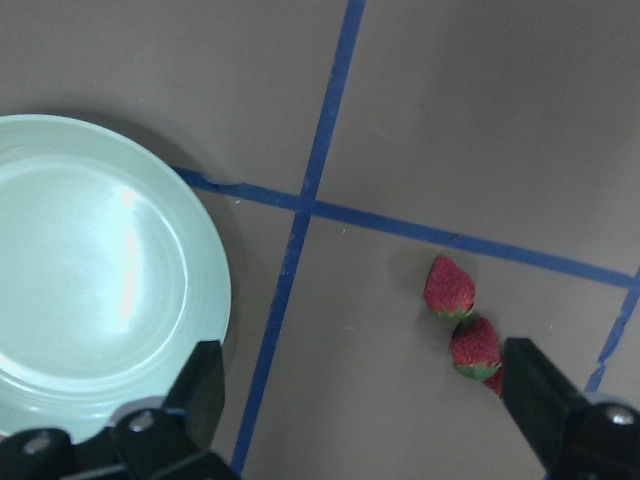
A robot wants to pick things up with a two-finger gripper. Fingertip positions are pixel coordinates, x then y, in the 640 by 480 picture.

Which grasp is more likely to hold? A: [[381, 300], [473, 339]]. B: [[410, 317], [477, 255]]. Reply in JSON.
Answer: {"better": "B", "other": "slips"}

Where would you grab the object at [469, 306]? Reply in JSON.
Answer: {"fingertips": [[412, 314], [476, 259]]}

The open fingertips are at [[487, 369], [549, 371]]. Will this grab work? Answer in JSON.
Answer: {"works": false, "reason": "finger_hits_object"}

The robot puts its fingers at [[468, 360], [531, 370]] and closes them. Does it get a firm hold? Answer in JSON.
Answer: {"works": false, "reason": "finger_hits_object"}

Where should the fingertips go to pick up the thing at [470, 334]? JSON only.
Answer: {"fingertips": [[435, 368], [505, 316]]}

